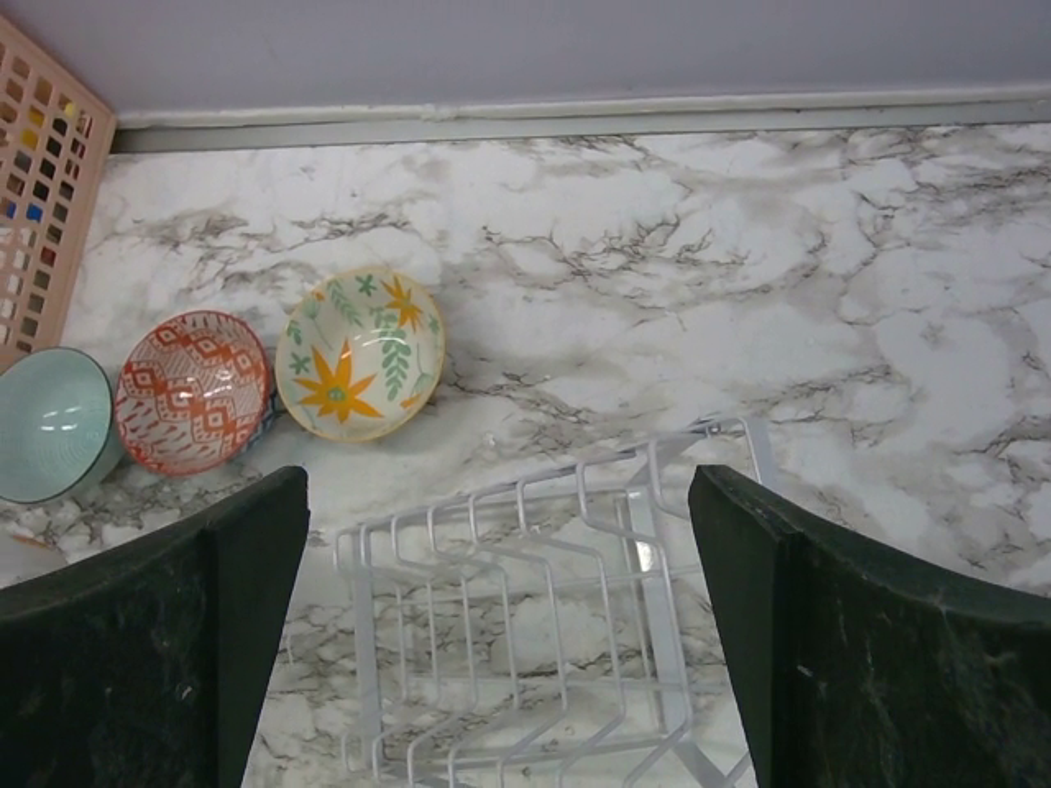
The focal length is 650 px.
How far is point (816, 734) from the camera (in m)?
0.09
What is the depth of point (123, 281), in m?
0.55
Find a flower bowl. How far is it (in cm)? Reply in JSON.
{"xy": [363, 343], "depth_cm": 48.1}
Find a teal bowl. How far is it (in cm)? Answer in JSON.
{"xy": [59, 444], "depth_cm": 49.1}
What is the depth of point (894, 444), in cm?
41.6
